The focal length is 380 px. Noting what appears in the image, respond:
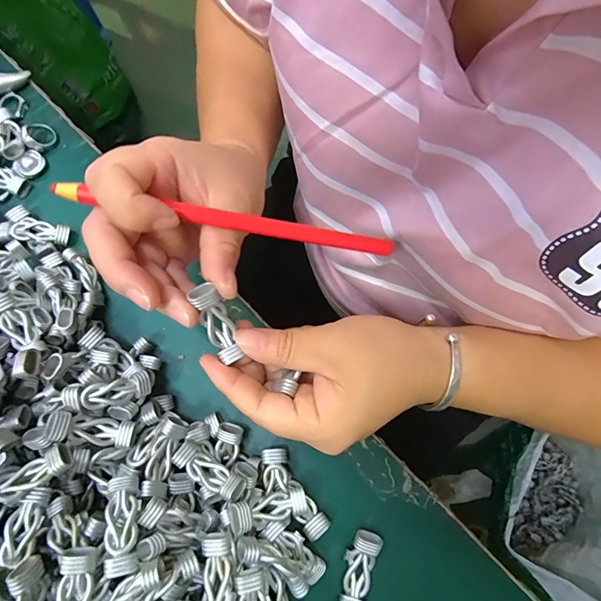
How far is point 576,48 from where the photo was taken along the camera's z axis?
142 millimetres

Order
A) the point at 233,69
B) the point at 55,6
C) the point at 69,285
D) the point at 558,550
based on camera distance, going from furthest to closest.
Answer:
the point at 55,6, the point at 558,550, the point at 233,69, the point at 69,285

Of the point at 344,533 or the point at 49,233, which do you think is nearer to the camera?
the point at 344,533

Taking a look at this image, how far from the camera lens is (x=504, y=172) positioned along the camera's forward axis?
0.596ft

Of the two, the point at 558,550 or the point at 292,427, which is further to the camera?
the point at 558,550

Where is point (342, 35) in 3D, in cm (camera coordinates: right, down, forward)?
(2.0, -13.1, 19.7)

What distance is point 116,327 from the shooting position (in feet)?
0.853

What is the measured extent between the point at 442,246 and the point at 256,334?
0.116 m

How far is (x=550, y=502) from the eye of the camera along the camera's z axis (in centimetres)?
60.6

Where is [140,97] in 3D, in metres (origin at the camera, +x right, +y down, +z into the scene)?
(-0.473, -0.589, 1.124)

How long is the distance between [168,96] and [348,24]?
1164 millimetres

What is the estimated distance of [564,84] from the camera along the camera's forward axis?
5.97 inches

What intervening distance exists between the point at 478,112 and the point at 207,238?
0.460 ft

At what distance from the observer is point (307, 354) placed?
0.614ft

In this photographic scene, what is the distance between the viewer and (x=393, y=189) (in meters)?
0.242

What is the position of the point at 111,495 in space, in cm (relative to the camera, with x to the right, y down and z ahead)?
(-9.9, 10.3, 18.7)

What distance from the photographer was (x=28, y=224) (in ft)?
0.864

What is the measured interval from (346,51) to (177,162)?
0.104 metres

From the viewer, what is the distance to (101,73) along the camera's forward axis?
0.964 meters

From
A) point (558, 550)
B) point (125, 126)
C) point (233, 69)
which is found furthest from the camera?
point (125, 126)

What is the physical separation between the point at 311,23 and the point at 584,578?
0.709 m

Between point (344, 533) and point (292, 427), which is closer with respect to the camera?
point (292, 427)

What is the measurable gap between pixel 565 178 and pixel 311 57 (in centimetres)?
13.9
